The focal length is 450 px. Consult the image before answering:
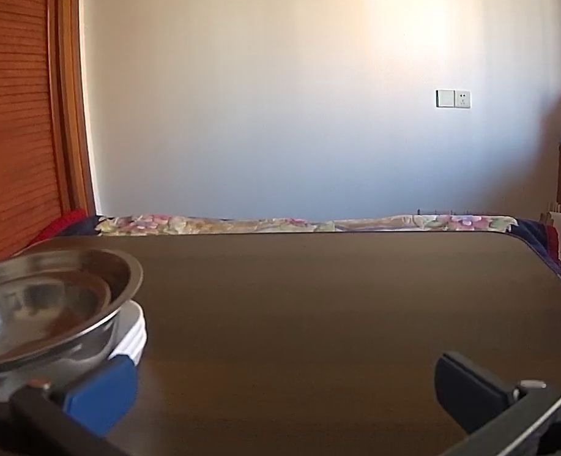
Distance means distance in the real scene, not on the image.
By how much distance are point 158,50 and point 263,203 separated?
3.209ft

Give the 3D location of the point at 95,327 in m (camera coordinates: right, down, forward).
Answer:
(-0.089, 0.047, 0.199)

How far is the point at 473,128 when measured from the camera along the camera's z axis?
2001mm

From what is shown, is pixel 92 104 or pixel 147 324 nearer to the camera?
pixel 147 324

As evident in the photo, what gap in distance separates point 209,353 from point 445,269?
25.0cm

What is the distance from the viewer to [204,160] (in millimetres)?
2273

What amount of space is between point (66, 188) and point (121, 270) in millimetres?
1297

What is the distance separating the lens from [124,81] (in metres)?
2.229

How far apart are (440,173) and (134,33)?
67.76 inches

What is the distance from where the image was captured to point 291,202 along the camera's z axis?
2254 mm

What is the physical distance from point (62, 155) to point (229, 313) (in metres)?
1.235

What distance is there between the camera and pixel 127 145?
2.321 metres

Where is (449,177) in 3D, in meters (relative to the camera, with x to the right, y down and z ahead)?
(0.821, -0.251, 2.083)

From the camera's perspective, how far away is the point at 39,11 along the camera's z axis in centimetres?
117.2

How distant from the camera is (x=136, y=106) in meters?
2.257

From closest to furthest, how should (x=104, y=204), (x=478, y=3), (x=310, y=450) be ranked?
(x=310, y=450), (x=478, y=3), (x=104, y=204)

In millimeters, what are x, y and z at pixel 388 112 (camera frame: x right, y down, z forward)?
(507, -553, 2057)

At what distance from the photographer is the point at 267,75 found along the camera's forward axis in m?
2.109

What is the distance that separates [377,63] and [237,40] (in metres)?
0.687

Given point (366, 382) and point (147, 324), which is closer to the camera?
point (366, 382)

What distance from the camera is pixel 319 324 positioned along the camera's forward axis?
344 millimetres

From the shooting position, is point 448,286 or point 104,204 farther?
point 104,204

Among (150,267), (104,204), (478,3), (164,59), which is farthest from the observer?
(104,204)
